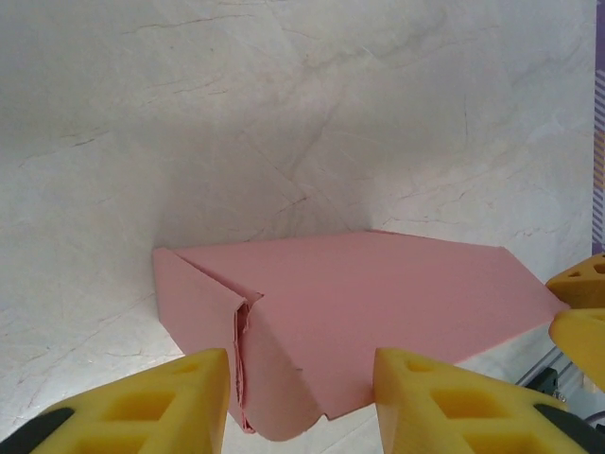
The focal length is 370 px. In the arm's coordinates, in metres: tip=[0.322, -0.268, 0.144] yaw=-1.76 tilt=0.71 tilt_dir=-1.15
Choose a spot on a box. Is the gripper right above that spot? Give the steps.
Box: pixel (377, 304)
Spot straight below the gripper: (281, 357)
Offset right in the picture ≈ 0.044 m
Offset up in the picture ≈ 0.005 m
Picture right, in the arm's axes = (cos(yaw), sin(yaw)) = (cos(-1.76), sin(-1.76)) = (-0.188, -0.982)
Picture up, in the arm's axes = (-sin(yaw), cos(yaw)) = (0.982, -0.188)
Move = offset right · picture right + offset up · picture up = 0.044 · (-0.188, -0.982) + 0.005 · (0.982, -0.188) = (-0.003, -0.044) m
New position = tip + move = (0.322, -0.268) + (-0.003, -0.044) = (0.319, -0.312) m
Length of the move = √((-0.003)² + (-0.044)²) = 0.044 m
Lined up (within 0.02 m)? 0.044 ≥ 0.02, so no
